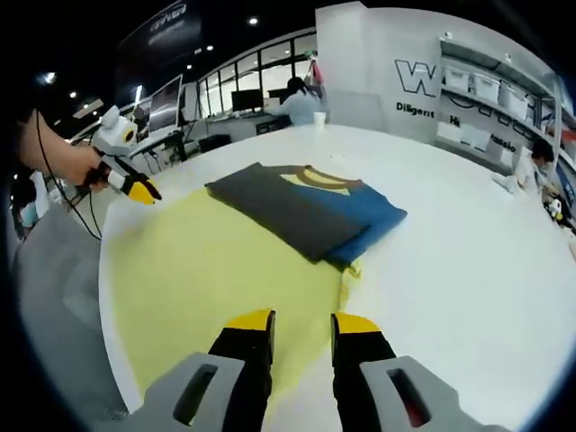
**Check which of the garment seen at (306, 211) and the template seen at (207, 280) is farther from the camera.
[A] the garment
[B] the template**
A

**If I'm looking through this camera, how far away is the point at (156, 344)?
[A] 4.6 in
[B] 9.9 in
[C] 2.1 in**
A

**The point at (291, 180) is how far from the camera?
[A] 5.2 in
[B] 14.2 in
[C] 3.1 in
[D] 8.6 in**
B

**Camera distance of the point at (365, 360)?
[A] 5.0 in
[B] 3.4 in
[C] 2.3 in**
C

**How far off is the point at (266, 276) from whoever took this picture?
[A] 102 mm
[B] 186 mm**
B

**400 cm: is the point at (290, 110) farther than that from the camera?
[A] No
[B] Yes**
A

